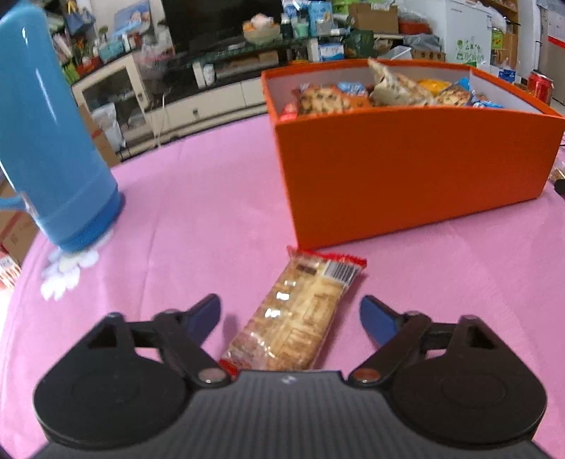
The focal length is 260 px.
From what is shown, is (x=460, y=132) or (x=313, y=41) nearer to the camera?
(x=460, y=132)

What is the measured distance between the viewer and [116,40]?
37.55 inches

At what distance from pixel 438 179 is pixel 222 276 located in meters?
0.176

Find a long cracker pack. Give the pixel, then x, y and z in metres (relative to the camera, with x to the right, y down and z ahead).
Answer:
[300,317], at (0.005, 0.046, 0.140)

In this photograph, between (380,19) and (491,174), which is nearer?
(491,174)

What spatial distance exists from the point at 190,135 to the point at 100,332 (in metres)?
1.531

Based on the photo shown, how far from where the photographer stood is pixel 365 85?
26.0 centimetres

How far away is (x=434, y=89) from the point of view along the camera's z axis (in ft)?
0.710

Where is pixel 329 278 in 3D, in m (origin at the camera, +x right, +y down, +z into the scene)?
(0.023, 0.026, 0.157)

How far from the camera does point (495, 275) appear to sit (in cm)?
15.5

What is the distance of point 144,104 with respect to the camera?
4.137ft

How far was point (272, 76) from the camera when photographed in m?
0.249

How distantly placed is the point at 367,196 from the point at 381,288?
0.063 meters

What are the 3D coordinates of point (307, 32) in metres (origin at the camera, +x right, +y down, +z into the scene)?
(0.093, -1.166, 1.191)

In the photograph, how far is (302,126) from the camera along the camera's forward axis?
0.130m

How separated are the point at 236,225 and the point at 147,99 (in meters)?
1.521

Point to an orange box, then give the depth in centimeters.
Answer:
(406, 170), 15.6 centimeters

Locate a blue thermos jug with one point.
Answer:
(49, 141)

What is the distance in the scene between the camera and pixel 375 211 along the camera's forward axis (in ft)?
0.588

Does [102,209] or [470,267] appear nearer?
[470,267]
